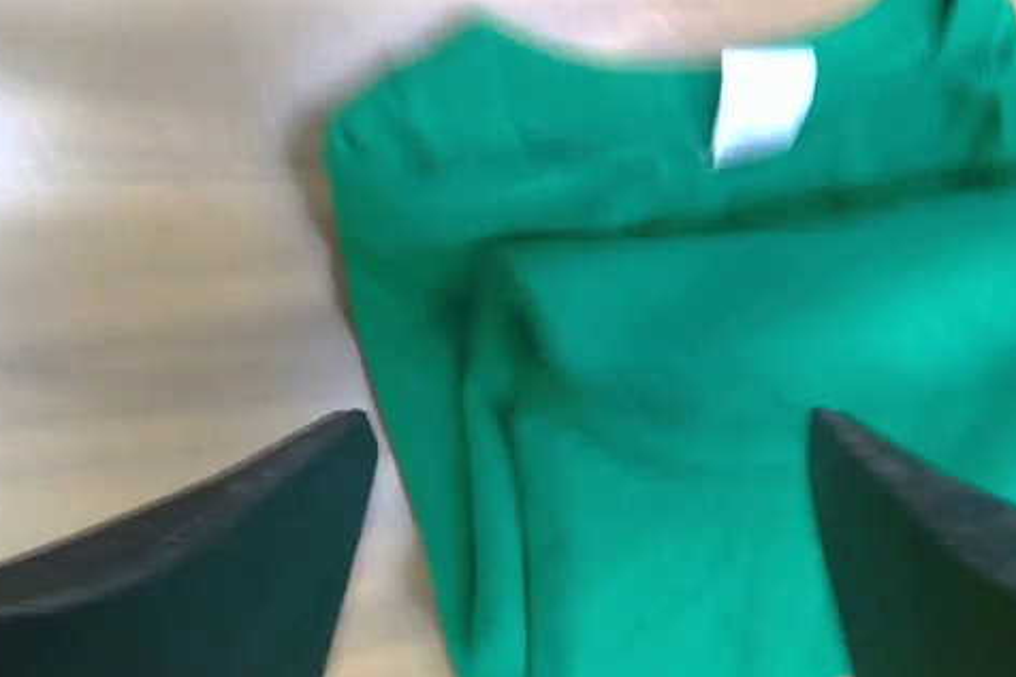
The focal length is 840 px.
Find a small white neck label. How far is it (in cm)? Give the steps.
Position in the image: (767, 82)
Endpoints: (765, 48), (765, 156)
Size in pixels = 156 - 48 = 108 px
True size ≈ 3.2 cm
Depth = focal length × true size / size in pixels = 840 × 3.2 / 108 = 24.9 cm
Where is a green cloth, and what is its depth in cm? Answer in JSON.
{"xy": [605, 321], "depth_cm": 21.7}
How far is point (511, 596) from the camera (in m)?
0.233
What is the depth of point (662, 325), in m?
0.223
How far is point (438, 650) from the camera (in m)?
0.243
